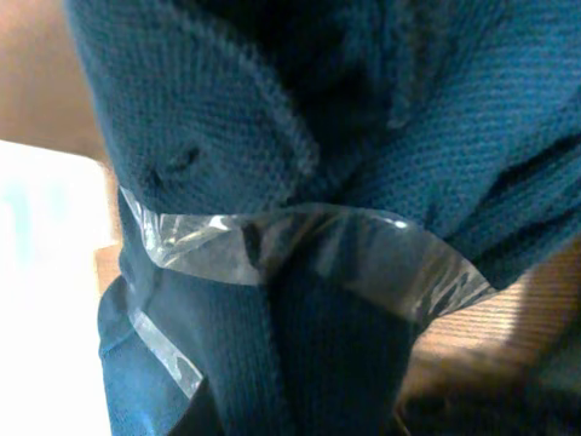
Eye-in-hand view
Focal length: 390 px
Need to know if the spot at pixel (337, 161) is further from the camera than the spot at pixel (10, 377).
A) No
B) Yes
A) No
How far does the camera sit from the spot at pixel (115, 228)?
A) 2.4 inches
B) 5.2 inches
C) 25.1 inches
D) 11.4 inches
D) 11.4 inches
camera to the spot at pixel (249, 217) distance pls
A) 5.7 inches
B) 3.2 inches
B) 3.2 inches
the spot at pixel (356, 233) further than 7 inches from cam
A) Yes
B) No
B) No
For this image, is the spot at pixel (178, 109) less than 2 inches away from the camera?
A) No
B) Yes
A) No
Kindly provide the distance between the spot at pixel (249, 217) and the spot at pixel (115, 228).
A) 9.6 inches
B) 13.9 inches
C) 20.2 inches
A) 9.6 inches
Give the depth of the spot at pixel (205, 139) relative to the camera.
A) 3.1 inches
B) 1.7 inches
A) 3.1 inches
